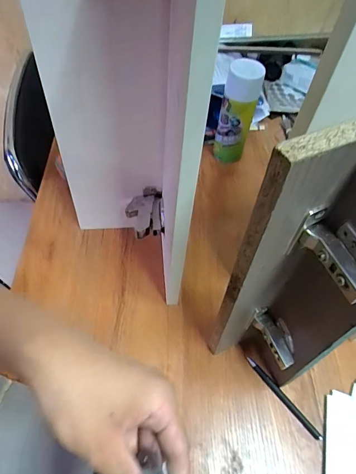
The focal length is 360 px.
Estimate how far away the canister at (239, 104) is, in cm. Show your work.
Edge pixels: (250, 59), (223, 162)
Actual span ≈ 21.9 cm
Span in pixels = √((250 - 223)² + (162 - 59)²) = 106 px
Distance = focal length × actual span / span in pixels = 360 × 21.9 / 106 = 74.4 cm
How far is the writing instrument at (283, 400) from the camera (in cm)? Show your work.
Edge pixels: (246, 357), (321, 440)
Actual span ≈ 16.0 cm
Span in pixels = √((321 - 246)² + (440 - 357)²) = 112 px
Distance = focal length × actual span / span in pixels = 360 × 16.0 / 112 = 51.4 cm
